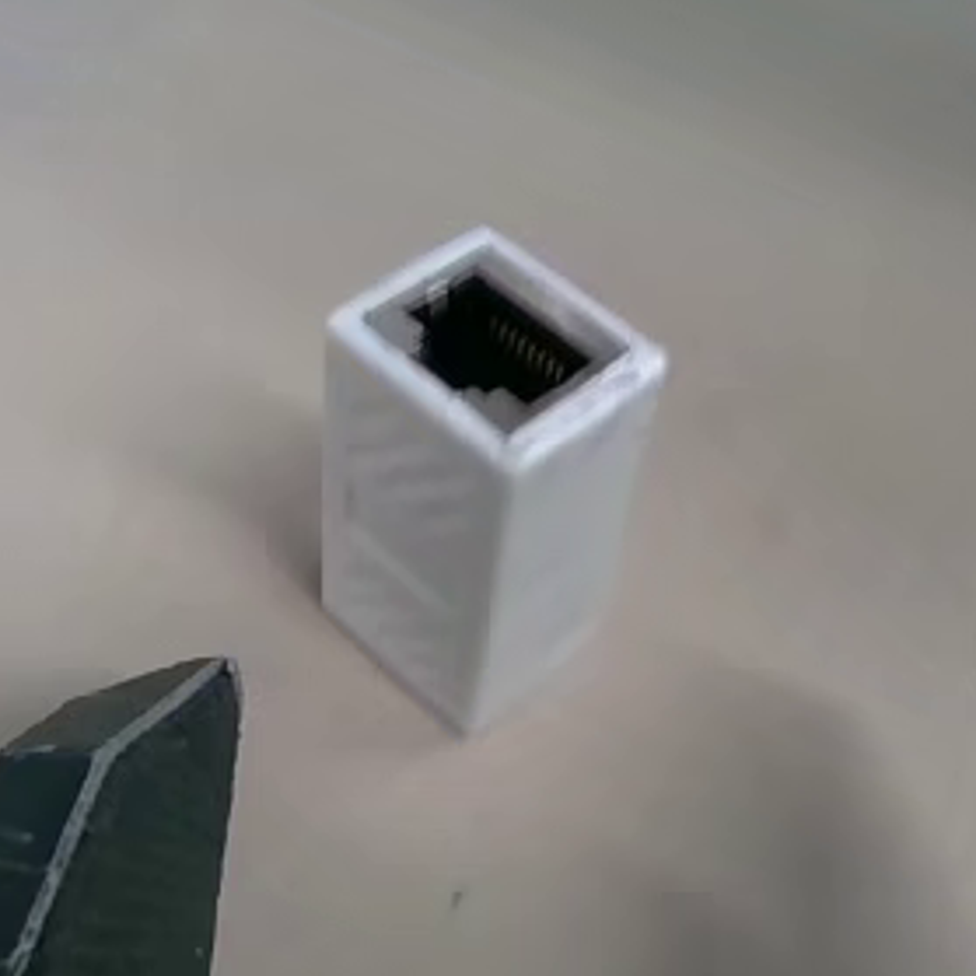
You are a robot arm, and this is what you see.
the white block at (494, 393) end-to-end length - 3.7 cm
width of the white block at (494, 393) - 2.3 cm
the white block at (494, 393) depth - 10.1 cm
